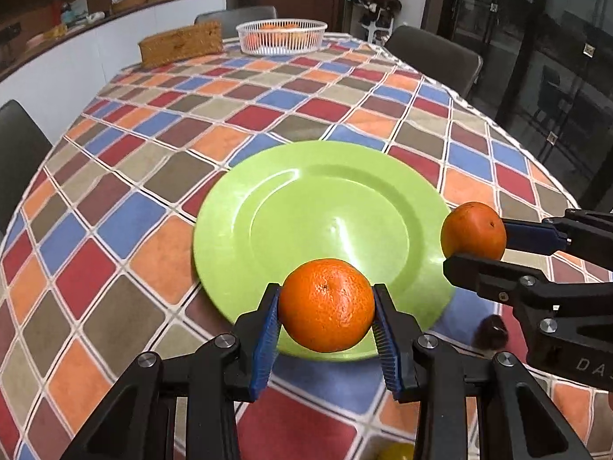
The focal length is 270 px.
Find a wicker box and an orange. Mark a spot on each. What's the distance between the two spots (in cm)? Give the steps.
Wicker box: pixel (195, 40), depth ≈ 58.4 cm
Orange: pixel (325, 303), depth ≈ 9.1 cm
Difference across the image ≈ 66.5 cm
Depth difference = 58.4 − 9.1 = 49.3 cm
Distance = √(difference across the image² + depth difference²) = √(66.5² + 49.3²) = 82.8 cm
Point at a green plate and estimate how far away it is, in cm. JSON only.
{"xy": [296, 203], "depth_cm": 24.4}
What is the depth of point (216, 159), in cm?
29.1
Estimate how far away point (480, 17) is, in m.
1.078
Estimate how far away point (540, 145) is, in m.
1.000
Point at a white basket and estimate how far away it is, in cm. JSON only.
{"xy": [286, 40], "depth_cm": 60.8}
